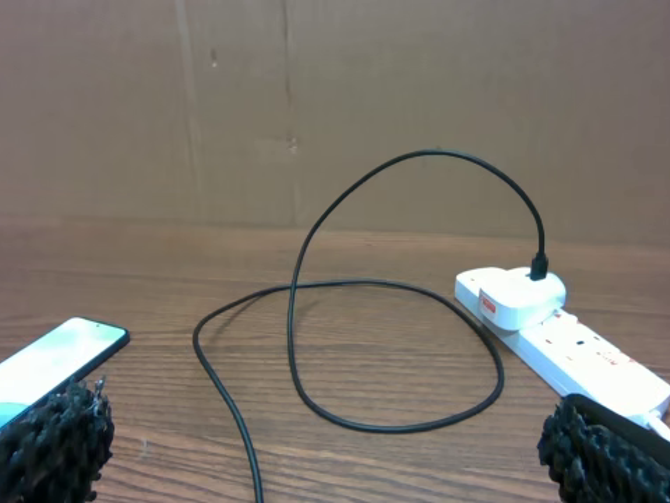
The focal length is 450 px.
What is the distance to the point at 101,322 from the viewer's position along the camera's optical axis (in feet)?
1.488

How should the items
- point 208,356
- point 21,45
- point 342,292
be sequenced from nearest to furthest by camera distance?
point 208,356 → point 342,292 → point 21,45

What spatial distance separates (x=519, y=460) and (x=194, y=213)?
1.769 feet

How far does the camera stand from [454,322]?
0.436 m

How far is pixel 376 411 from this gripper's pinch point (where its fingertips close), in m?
0.259

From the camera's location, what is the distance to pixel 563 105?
1.748ft

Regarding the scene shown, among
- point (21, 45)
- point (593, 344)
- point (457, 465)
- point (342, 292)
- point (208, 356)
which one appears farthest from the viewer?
point (21, 45)

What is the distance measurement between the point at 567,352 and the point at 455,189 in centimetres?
29.4

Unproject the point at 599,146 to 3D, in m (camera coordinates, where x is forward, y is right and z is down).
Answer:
(0.544, 0.321, -0.128)

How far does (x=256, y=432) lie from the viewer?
0.322 metres

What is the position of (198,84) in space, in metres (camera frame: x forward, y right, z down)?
(0.597, -0.180, -0.221)

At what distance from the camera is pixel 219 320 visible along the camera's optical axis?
450 mm

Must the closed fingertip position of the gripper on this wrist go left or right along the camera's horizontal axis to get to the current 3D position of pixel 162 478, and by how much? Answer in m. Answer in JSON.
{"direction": "left", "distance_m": 0.111}

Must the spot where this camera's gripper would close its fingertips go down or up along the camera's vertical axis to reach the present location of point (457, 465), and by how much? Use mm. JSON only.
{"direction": "down", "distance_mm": 104}

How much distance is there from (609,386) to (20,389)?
1.459ft

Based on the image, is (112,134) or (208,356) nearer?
(208,356)

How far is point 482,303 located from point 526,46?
1.043 feet

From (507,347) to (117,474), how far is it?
1.041 feet

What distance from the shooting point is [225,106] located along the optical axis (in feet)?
1.978

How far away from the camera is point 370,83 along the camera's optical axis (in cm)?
56.0

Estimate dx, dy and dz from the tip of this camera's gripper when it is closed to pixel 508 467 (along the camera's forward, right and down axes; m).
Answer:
(0.195, 0.112, 0.104)

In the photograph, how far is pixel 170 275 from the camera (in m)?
0.534

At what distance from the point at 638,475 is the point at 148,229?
678 millimetres

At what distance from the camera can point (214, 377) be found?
35.4 cm

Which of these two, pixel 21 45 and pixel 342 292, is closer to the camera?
pixel 342 292

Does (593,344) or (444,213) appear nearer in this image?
(593,344)

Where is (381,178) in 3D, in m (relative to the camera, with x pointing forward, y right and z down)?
(0.606, 0.063, -0.098)
